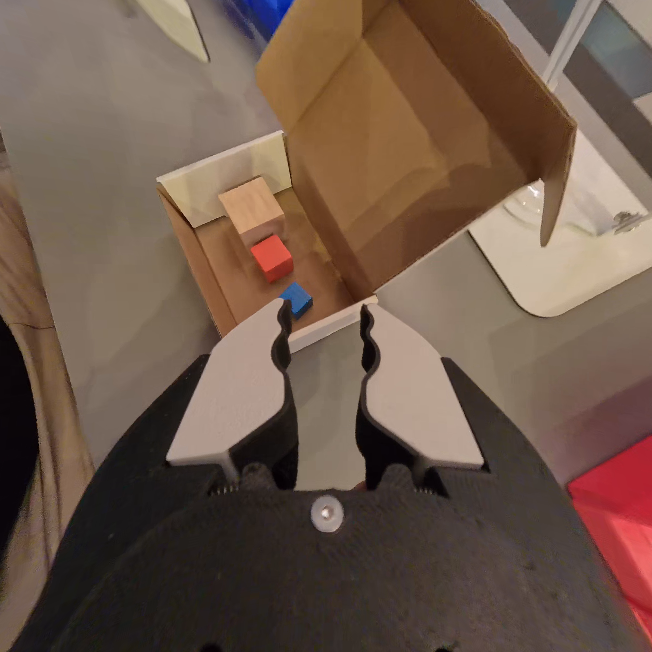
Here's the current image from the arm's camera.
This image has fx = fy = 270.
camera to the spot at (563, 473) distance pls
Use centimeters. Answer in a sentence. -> The spot at (563, 473) sits about 21 centimeters away.
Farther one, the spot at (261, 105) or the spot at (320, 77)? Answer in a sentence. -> The spot at (261, 105) is the more distant one.
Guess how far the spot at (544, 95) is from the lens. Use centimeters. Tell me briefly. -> About 10 centimeters from the camera.
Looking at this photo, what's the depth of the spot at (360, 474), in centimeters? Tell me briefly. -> About 21 centimeters from the camera.
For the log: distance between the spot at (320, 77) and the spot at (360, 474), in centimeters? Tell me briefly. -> About 28 centimeters apart.
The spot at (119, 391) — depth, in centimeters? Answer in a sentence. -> The camera is 22 centimeters from the spot at (119, 391).
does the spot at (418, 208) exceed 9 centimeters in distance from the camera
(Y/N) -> Y
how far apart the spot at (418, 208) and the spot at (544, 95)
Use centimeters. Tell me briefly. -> Just about 7 centimeters.
